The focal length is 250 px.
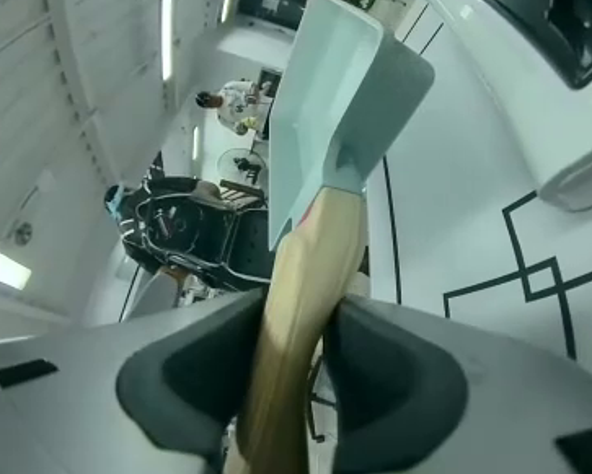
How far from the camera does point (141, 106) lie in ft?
10.425

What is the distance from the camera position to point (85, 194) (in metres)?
2.642

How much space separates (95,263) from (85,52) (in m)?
2.855

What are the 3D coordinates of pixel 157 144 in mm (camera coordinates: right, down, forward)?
(-2558, -1580, 3897)

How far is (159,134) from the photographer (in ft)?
12.927

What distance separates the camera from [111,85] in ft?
7.309

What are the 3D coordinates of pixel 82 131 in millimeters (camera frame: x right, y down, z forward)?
(-2419, -1029, 2051)

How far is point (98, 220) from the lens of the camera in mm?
3195

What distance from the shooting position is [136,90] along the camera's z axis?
281.1 cm

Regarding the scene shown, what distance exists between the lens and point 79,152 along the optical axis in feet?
7.216

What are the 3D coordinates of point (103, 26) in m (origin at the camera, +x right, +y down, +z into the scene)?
(-2.098, -2.063, 1.554)

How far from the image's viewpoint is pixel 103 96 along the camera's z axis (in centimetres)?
218.1

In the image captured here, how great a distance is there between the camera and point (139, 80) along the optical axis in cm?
276.8
